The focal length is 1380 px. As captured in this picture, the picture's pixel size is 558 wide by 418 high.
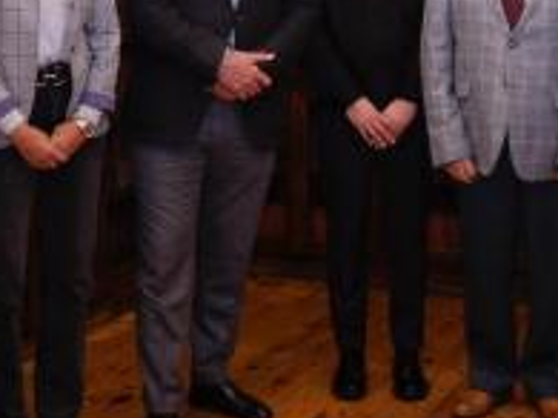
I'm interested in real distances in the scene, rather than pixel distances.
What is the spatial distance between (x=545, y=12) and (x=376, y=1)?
0.53 metres

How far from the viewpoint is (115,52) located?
372 centimetres

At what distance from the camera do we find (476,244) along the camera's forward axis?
158 inches

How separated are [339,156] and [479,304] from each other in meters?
0.61

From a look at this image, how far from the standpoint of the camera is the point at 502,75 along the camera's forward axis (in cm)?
381

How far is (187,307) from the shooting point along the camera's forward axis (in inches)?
156

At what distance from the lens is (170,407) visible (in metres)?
3.86

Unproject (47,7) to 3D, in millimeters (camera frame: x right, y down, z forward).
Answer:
(-599, -522, 3547)

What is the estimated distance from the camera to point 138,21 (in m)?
3.81

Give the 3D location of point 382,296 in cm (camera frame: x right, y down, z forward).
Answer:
(42, 35, 565)

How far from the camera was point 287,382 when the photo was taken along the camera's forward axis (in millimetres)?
4511

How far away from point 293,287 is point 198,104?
2.08m

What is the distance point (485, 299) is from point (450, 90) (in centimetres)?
63

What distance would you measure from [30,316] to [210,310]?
3.41 feet

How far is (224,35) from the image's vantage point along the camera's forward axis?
3.82 m

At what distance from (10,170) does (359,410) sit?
1339 mm

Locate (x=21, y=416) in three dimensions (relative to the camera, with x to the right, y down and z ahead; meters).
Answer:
(-0.71, 0.57, 3.83)

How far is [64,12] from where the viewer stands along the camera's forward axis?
358 cm
